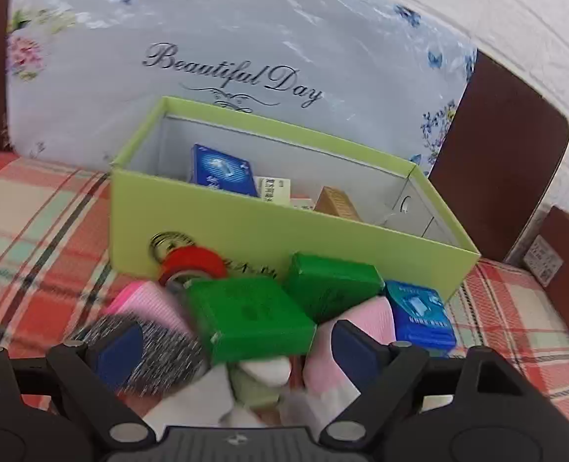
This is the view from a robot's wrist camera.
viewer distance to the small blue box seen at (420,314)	240 millimeters
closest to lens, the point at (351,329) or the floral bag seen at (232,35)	the point at (351,329)
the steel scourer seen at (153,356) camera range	172 millimeters
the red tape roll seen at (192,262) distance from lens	227 millimeters
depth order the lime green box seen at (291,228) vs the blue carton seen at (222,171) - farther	the blue carton
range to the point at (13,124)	309 millimeters
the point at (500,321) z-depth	356 millimeters
